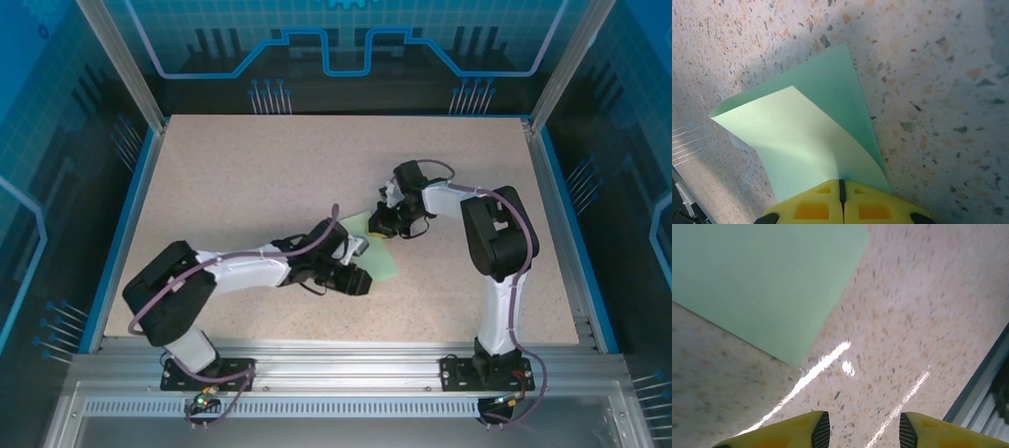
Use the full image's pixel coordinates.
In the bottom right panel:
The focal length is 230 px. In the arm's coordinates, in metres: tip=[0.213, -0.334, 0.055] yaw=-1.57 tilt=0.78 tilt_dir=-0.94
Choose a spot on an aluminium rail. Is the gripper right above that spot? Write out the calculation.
Aluminium rail: at (992, 364)
Going straight down, the gripper lands at: (813, 394)
Error right in the image: about 0.222 m
Error up in the image: about -0.003 m
Image right, in the arm's axes = (cos(yaw), sin(yaw)) = (cos(-1.57), sin(-1.57)) = (0.001, -1.000)
Image up, in the arm's axes = (-sin(yaw), cos(yaw)) = (1.000, 0.001)
Move = error right * image right + error up * image up = 0.222 * (0.001, -1.000) + (-0.003) * (1.000, 0.001) = (-0.003, -0.222) m
Target = tip + move = (0.213, -0.334) + (-0.003, -0.222) = (0.210, -0.556) m
Length of the move = sqrt((-0.003)^2 + (-0.222)^2) = 0.222 m
Lined up (within 0.02 m)? 0.222 >= 0.02, so no
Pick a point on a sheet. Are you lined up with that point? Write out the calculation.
Sheet: at (761, 267)
Going straight down, the gripper lands at: (813, 394)
Error right in the image: about -0.027 m
Error up in the image: about 0.068 m
Image right, in the arm's axes = (cos(yaw), sin(yaw)) = (cos(-1.57), sin(-1.57)) = (0.001, -1.000)
Image up, in the arm's axes = (-sin(yaw), cos(yaw)) = (1.000, 0.001)
Move = error right * image right + error up * image up = -0.027 * (0.001, -1.000) + 0.068 * (1.000, 0.001) = (0.068, 0.027) m
Target = tip + move = (0.213, -0.334) + (0.068, 0.027) = (0.281, -0.307) m
Length of the move = sqrt(0.068^2 + 0.027^2) = 0.073 m
Lined up (within 0.02 m)? 0.073 >= 0.02, so no
